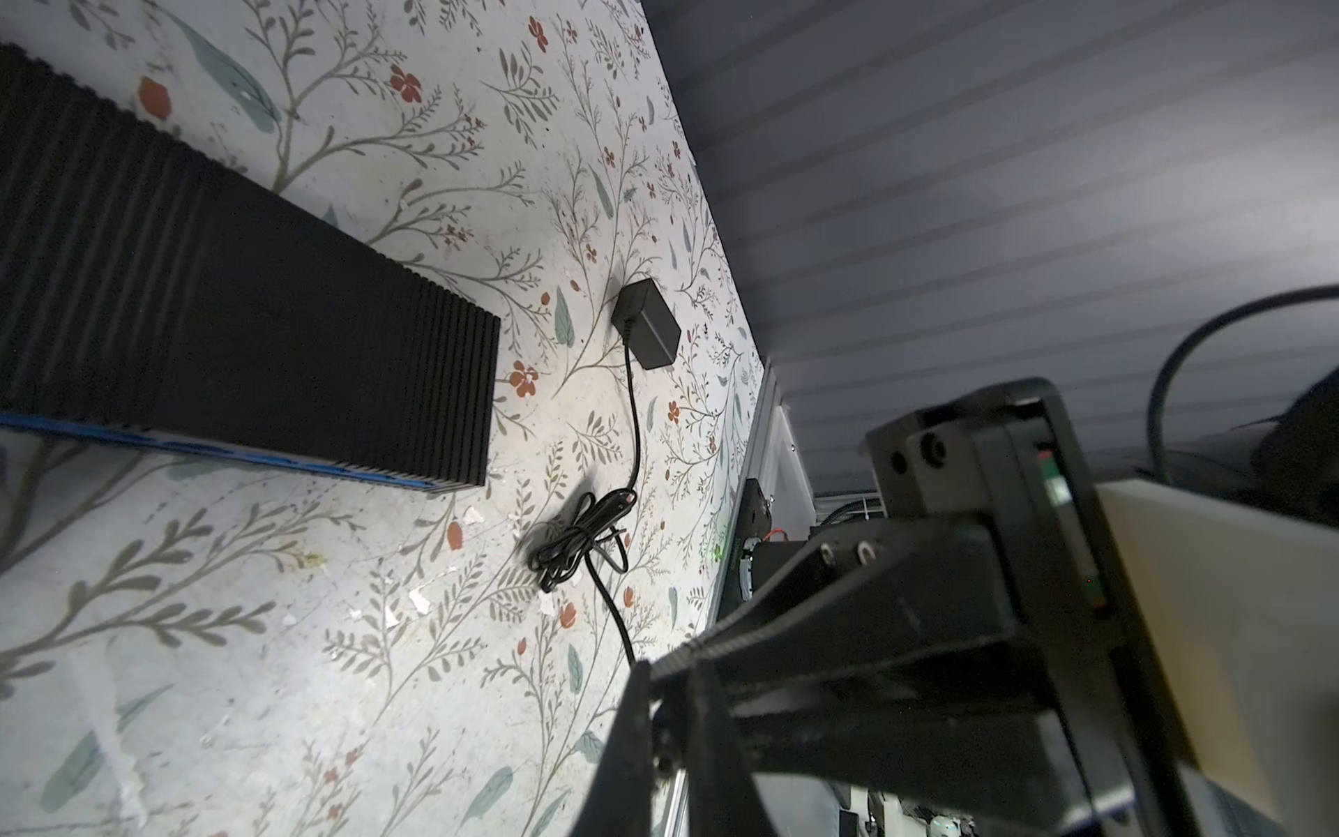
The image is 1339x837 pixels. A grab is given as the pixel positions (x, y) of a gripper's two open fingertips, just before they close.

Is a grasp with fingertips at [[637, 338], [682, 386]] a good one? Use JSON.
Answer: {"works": false, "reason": "finger_hits_object"}

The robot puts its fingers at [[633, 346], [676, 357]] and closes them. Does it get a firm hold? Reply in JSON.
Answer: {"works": false, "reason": "finger_hits_object"}

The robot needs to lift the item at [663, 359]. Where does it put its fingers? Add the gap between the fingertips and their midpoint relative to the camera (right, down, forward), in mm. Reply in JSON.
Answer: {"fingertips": [[628, 269], [628, 366]], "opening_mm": 69, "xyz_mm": [-29, -66, 325]}

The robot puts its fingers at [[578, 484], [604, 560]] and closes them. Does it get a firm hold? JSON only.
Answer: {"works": true}

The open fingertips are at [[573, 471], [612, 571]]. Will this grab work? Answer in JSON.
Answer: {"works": true}

